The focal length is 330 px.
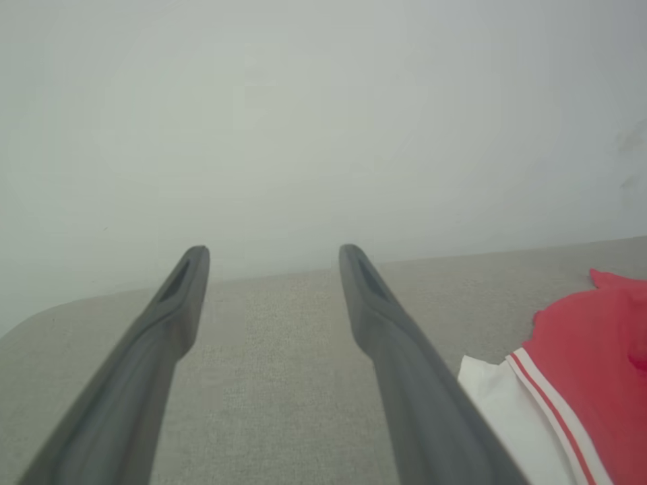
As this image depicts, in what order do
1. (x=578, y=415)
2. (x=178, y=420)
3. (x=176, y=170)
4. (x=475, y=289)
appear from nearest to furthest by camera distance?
(x=578, y=415)
(x=178, y=420)
(x=475, y=289)
(x=176, y=170)

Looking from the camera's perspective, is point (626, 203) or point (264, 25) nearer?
point (264, 25)

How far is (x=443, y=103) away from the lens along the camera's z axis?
0.605 m

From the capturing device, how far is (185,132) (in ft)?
1.810

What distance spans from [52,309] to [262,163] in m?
0.412

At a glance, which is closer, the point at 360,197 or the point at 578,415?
the point at 578,415

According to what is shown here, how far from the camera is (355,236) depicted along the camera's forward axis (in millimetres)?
682

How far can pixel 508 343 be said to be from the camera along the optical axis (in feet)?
1.080

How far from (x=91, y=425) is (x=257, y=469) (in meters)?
0.214

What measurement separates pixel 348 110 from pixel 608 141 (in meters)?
0.538

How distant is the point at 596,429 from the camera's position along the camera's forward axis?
22.8 cm

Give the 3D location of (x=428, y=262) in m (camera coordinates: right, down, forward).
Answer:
(0.150, 0.028, 0.497)

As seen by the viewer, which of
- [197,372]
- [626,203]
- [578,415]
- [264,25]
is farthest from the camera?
[626,203]

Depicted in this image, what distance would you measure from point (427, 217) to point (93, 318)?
0.609 m

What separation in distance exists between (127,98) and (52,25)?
0.155 m

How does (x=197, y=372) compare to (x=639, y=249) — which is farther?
(x=639, y=249)

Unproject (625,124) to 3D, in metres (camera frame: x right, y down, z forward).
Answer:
(0.598, -0.233, 0.682)

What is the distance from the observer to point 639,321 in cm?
28.4

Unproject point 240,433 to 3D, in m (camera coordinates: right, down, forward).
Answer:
(-0.064, 0.148, 0.251)

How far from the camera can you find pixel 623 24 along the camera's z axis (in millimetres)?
600

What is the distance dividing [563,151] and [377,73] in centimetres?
41.2

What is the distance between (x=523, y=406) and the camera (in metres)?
0.268

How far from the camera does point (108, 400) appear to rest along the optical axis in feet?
0.192
